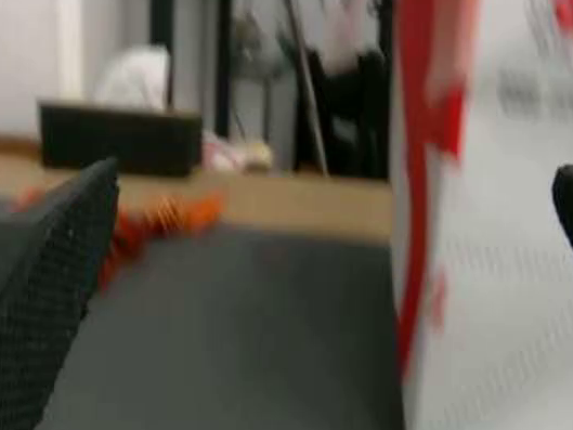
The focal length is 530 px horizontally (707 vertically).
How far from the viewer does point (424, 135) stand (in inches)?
10.80

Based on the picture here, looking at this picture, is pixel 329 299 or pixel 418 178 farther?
pixel 329 299

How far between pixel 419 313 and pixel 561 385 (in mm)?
72

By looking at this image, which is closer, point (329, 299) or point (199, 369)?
point (199, 369)

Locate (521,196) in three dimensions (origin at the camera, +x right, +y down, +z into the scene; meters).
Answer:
(0.112, -0.007, 0.251)

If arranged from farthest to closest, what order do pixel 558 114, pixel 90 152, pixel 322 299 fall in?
pixel 90 152 > pixel 322 299 > pixel 558 114

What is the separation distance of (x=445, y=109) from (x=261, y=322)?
0.235 metres

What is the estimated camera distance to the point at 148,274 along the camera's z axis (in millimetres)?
501

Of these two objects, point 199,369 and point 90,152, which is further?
point 90,152

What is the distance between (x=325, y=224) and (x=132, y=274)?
0.246 m

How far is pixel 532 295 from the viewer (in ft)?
0.848

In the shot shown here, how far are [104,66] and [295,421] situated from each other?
2.538 feet

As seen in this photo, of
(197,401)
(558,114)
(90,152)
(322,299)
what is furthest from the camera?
(90,152)

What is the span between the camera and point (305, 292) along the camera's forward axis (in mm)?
484

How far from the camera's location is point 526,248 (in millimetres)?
255

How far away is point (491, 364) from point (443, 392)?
26mm

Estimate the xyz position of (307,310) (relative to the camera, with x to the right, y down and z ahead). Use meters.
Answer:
(0.018, 0.059, 0.454)

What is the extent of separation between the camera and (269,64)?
6.564 feet

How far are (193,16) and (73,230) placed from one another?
1.157 meters

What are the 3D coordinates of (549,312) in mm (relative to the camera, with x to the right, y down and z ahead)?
(128, 35, 258)

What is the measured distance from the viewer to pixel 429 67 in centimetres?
26.8

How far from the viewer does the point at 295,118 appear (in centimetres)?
282.6

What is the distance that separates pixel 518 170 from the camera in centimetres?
24.8
